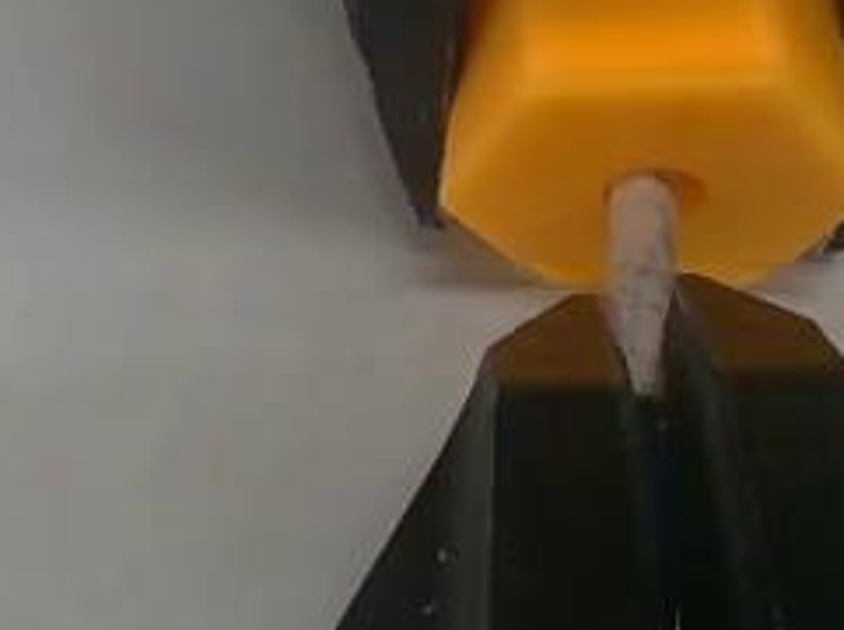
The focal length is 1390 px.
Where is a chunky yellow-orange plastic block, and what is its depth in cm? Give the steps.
Location: (649, 22)
Edge pixels: (470, 42), (838, 33)
Span in the image = √((838 - 470)² + (42 - 33)²) = 368 px
True span ≈ 2.7 cm
Depth = focal length × true span / span in the image = 1390 × 2.7 / 368 = 10.2 cm
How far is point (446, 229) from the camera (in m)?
0.117
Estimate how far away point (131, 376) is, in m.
0.110
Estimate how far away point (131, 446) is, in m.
0.107
